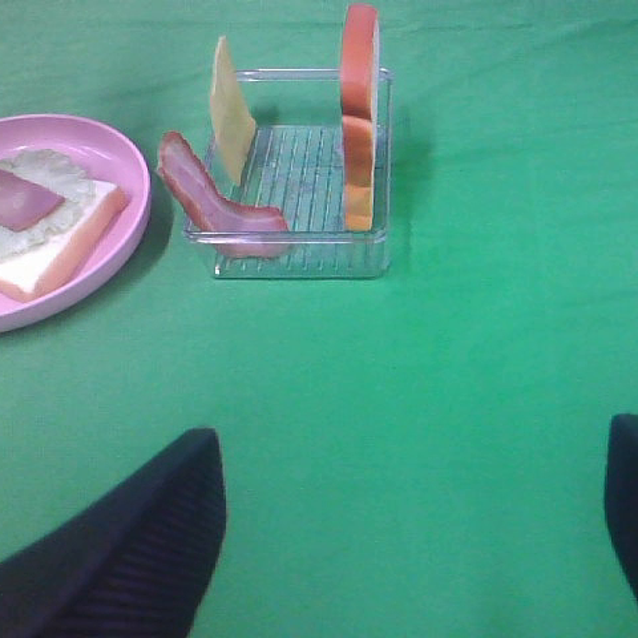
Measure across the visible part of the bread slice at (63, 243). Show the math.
Actual size ≈ 10.7 cm
Endpoints: (2, 291), (125, 196)
Apparent size = √((125 − 2)² + (291 − 196)²) = 155 px
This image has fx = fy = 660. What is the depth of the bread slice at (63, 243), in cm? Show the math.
Distance from the camera = focal length × actual size ÷ apparent size = 660 × 10.7 ÷ 155 = 45.6 cm
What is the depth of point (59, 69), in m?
0.625
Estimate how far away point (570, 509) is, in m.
0.359
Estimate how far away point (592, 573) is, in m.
0.338
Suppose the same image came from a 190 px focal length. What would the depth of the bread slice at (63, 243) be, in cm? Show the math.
Distance from the camera = focal length × actual size ÷ apparent size = 190 × 10.7 ÷ 155 = 13.1 cm
